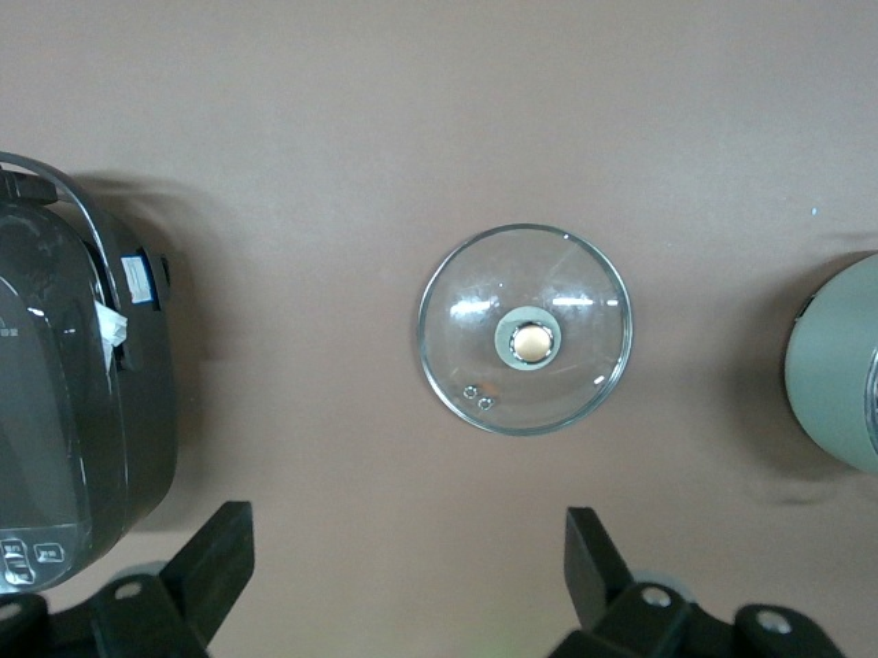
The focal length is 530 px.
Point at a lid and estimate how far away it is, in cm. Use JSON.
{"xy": [526, 329], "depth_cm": 54.0}
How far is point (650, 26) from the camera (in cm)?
55.3
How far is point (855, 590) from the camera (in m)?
0.642
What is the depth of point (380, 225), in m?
0.585
